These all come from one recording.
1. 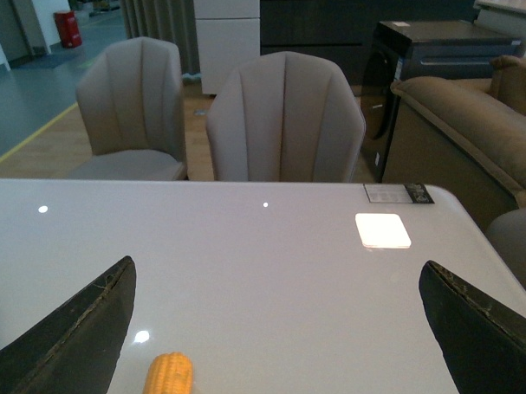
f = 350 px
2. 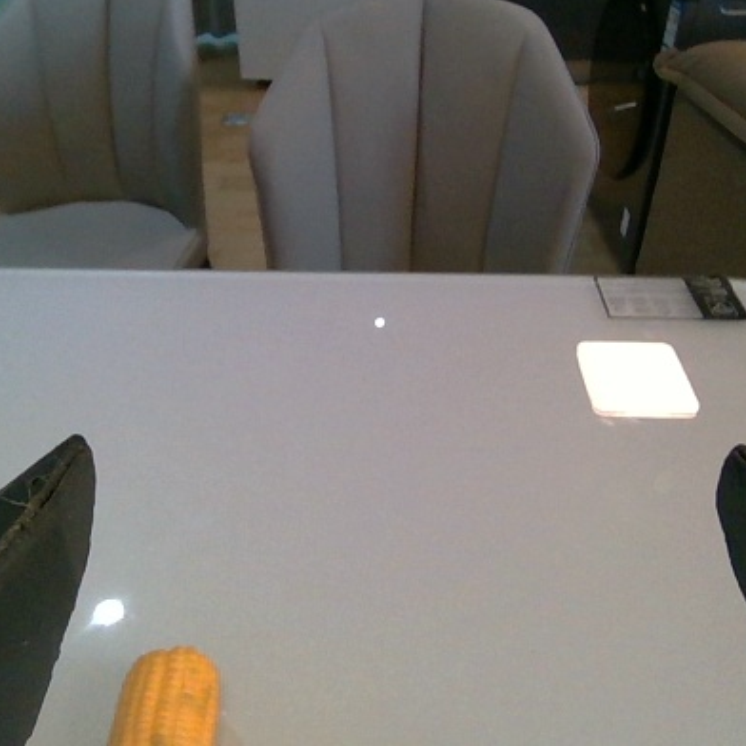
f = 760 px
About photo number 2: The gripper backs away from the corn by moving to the right.
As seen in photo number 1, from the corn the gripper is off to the right.
